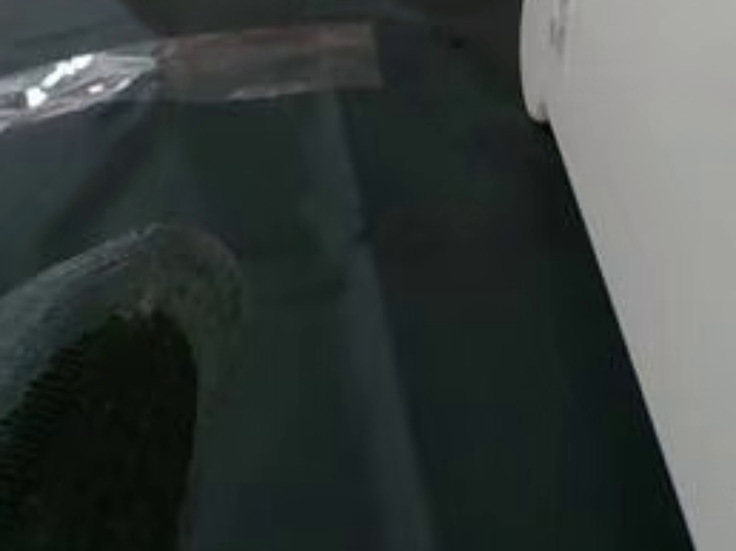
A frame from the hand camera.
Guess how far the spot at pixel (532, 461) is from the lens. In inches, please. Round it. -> 13 inches.
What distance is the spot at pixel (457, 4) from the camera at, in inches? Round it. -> 21 inches.
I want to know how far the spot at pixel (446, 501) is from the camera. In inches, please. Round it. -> 13 inches.
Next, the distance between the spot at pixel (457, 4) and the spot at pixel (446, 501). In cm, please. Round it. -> 29 centimetres.
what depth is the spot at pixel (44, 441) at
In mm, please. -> 74 millimetres.
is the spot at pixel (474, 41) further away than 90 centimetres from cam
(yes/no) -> No.
